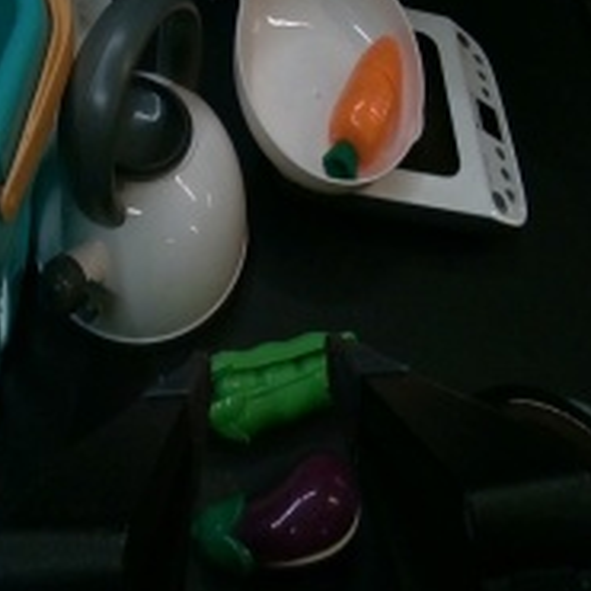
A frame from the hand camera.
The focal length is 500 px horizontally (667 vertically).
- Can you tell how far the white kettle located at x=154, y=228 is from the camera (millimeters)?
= 242
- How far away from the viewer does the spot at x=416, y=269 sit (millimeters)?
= 341
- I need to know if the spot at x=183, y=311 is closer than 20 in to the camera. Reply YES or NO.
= YES
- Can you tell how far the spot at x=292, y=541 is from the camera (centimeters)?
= 22.1
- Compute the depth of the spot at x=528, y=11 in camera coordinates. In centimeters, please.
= 50.0
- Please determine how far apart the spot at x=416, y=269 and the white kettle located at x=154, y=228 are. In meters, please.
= 0.180
